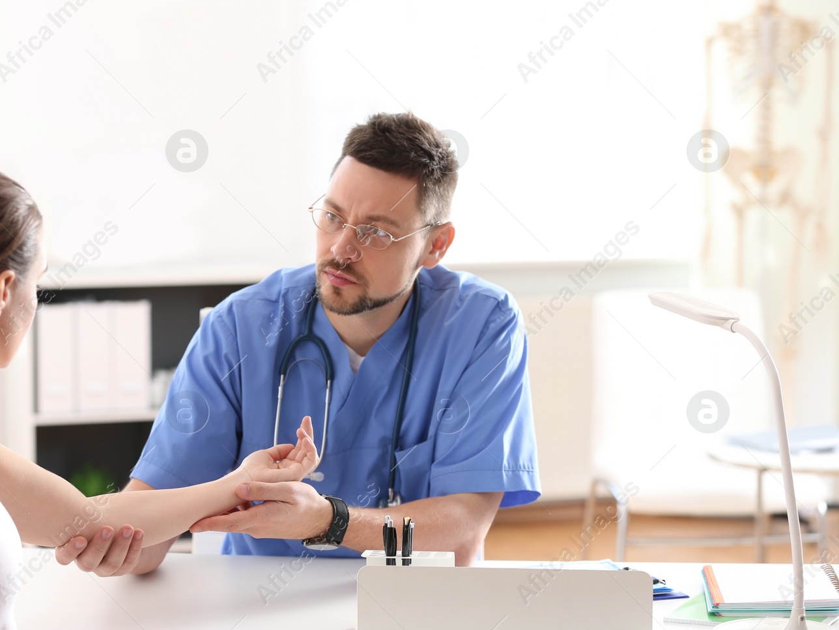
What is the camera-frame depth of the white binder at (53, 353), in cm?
459.1
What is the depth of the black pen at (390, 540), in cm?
319.7
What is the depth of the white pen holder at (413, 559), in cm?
320.2
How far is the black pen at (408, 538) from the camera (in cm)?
319.7
